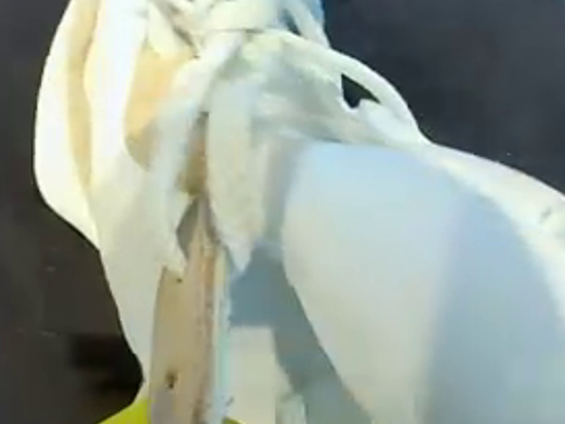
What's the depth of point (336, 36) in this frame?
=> 24.0 centimetres
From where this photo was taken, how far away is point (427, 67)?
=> 24.5 centimetres
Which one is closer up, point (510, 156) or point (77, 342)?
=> point (77, 342)
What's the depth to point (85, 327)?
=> 19.3 centimetres
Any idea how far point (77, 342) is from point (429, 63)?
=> 25.1 centimetres
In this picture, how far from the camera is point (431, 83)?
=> 24.3 centimetres
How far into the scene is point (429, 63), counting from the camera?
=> 24.6 centimetres
